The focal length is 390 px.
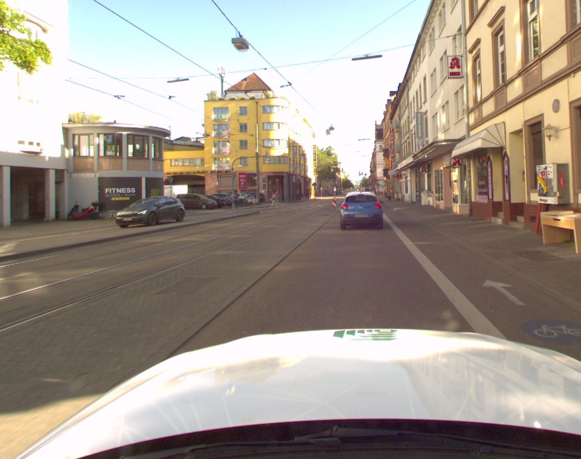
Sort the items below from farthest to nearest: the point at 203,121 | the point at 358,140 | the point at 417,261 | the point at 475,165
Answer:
1. the point at 203,121
2. the point at 358,140
3. the point at 475,165
4. the point at 417,261

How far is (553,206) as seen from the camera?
9.46 meters

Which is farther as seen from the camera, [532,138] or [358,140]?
[358,140]

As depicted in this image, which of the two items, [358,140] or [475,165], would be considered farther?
[358,140]

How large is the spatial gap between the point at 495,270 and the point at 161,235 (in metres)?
14.1

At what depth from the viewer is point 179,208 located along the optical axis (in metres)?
24.9

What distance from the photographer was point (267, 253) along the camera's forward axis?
9.97 meters

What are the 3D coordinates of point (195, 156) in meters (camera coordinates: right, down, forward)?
(-15.14, -12.30, 68.01)

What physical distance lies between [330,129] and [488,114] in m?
12.7

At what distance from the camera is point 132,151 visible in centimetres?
3389

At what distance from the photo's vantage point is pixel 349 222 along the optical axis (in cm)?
1458

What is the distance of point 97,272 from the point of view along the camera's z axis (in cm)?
953

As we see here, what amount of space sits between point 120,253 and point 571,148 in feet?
41.3

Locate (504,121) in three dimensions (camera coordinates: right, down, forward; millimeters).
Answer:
(7712, -3773, 12665)

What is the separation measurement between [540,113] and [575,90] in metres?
1.92

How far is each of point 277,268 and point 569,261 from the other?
18.6 feet

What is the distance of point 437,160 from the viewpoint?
2521 cm

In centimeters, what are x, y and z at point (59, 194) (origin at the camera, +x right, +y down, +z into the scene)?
(-1539, -264, 3007)

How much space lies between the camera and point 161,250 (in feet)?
41.5

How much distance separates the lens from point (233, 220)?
26116mm

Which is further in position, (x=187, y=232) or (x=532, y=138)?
(x=187, y=232)

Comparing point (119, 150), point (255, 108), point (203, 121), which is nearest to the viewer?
point (119, 150)

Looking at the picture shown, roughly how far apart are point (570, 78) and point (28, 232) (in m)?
24.8
